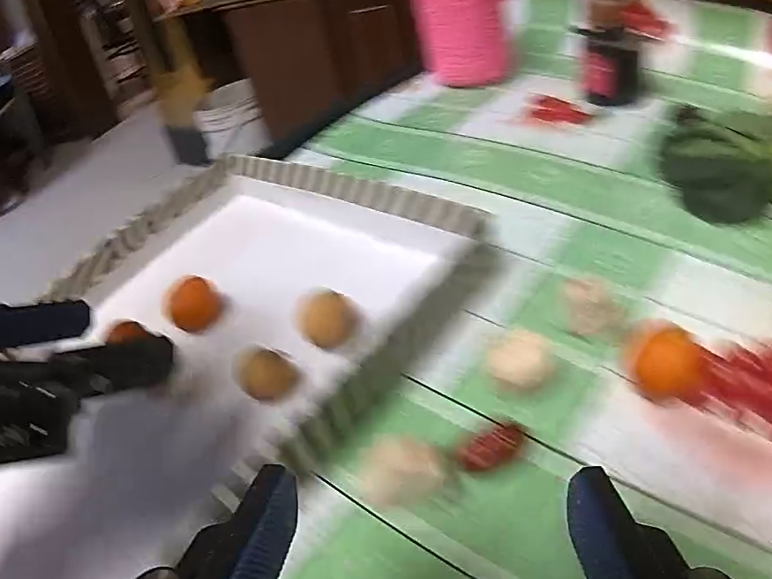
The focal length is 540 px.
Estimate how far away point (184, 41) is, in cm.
168.8
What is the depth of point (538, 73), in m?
0.46
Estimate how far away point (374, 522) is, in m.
0.20
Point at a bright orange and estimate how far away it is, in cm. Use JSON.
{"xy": [191, 303], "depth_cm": 27.0}
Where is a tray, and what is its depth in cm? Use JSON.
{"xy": [270, 231], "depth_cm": 33.7}
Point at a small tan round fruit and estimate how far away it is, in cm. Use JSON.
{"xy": [265, 374], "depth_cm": 22.5}
